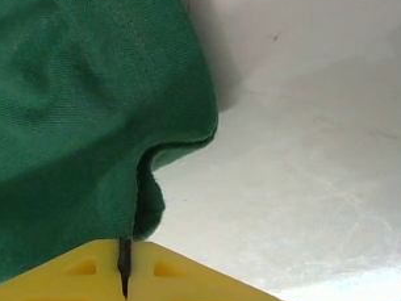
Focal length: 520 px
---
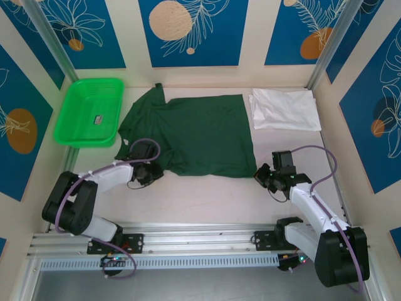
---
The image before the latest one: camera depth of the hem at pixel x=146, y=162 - 5.5 inches
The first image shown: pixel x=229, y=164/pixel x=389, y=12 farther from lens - Pixel x=229, y=164
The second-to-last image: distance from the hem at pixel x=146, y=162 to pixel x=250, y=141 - 1.2 inches
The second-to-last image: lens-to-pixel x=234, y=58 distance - 4.8 inches
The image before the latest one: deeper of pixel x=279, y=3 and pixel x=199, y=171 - Pixel x=199, y=171
